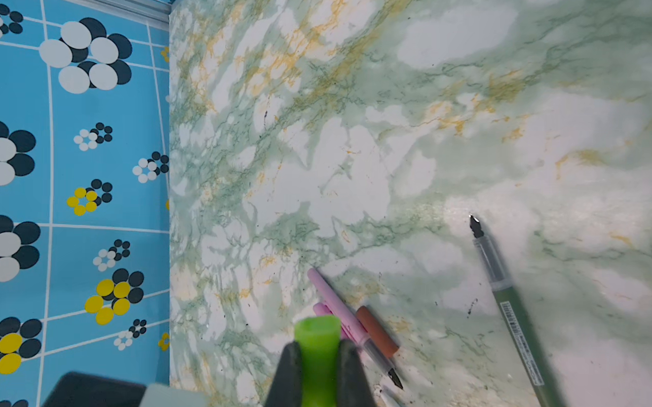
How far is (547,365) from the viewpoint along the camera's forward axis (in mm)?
206

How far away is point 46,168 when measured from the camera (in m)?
0.56

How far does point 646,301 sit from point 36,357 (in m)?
0.76

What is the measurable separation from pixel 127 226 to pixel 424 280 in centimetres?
60.1

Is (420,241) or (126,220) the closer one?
(420,241)

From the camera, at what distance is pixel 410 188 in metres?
0.27

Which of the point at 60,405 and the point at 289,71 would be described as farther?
the point at 289,71

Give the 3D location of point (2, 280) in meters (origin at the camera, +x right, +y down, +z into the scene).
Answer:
(-0.509, 0.111, 0.526)

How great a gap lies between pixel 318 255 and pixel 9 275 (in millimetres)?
535

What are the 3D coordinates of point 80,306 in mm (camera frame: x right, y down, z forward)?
(-434, 168, 602)

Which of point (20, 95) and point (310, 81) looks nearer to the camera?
point (310, 81)

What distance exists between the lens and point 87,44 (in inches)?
23.38

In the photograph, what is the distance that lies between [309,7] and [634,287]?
1.075 ft

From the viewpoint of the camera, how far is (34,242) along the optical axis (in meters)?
0.55

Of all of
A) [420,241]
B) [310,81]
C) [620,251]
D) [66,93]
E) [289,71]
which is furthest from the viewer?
[66,93]

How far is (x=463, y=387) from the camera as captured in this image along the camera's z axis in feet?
0.81

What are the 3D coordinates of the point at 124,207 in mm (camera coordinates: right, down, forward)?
(-389, 5, 645)

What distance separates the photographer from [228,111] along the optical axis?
18.18 inches

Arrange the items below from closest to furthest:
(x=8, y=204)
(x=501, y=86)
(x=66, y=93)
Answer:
(x=501, y=86) < (x=8, y=204) < (x=66, y=93)

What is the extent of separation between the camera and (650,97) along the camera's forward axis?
0.554 feet

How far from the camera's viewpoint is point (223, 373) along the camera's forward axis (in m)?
0.49

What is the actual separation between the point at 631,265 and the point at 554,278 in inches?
1.38

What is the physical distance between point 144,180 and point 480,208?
644mm
